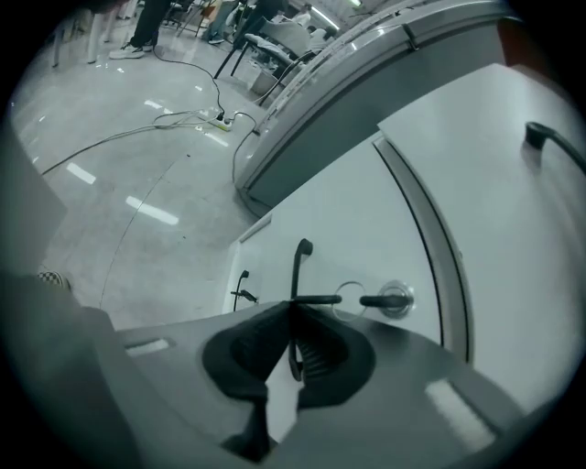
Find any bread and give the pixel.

not in this picture

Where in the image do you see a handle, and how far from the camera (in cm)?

[296, 271], 12.8 cm

